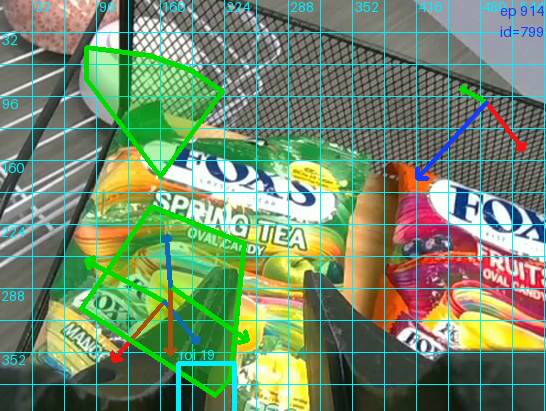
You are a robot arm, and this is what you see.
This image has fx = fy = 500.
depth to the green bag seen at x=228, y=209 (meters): 0.232
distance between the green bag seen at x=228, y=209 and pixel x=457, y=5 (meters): 0.574
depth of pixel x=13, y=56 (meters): 0.457
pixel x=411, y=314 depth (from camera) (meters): 0.222
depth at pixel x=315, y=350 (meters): 0.104
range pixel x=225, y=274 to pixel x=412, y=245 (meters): 0.135
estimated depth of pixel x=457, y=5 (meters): 0.666
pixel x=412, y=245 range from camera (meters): 0.242
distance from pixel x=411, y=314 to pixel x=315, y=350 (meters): 0.131
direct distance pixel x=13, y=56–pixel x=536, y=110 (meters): 0.430
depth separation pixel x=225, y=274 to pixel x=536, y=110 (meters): 0.115
